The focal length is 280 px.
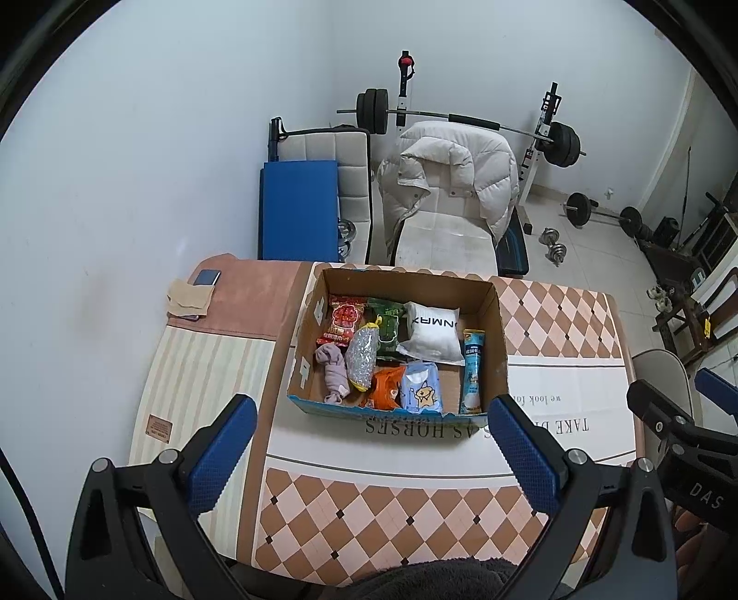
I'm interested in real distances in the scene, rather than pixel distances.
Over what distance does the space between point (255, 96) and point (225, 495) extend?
1172 millimetres

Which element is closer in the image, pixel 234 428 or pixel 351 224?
pixel 234 428

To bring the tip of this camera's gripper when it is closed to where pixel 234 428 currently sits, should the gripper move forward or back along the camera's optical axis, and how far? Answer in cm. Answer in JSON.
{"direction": "back", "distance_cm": 3.8}

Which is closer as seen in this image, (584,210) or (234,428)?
(234,428)

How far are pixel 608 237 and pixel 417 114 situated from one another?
77.91 inches

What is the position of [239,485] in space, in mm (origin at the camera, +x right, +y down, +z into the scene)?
(-243, 317, 408)

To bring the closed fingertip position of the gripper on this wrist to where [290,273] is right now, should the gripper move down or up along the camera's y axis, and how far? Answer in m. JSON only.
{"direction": "up", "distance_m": 0.132}

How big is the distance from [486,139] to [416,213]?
47.0 centimetres

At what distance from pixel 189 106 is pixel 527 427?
867mm

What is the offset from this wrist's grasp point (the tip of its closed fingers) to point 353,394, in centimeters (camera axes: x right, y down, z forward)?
(-3.2, 11.3, 36.8)

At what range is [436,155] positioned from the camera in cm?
98.6

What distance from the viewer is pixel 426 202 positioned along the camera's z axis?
1.177 m

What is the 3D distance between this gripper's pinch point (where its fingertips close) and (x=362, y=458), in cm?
38.3

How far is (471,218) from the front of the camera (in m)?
1.179

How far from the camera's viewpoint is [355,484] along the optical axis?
1.380 feet

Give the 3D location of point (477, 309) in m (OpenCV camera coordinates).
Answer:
(0.222, -0.008, 0.564)

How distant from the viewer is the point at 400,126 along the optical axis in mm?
1552

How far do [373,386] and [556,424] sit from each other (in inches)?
15.17

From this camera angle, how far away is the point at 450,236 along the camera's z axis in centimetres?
114.2

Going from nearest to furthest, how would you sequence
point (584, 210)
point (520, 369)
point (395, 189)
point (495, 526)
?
1. point (495, 526)
2. point (520, 369)
3. point (395, 189)
4. point (584, 210)

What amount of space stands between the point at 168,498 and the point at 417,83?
2199 mm

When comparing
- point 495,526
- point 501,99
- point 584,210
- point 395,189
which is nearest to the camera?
point 495,526

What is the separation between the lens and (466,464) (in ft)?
1.417

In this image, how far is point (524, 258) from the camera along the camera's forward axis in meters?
1.494

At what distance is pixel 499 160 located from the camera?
37.24 inches

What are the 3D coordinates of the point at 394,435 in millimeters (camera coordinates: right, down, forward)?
(40, 216, 467)

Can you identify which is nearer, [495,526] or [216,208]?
[495,526]
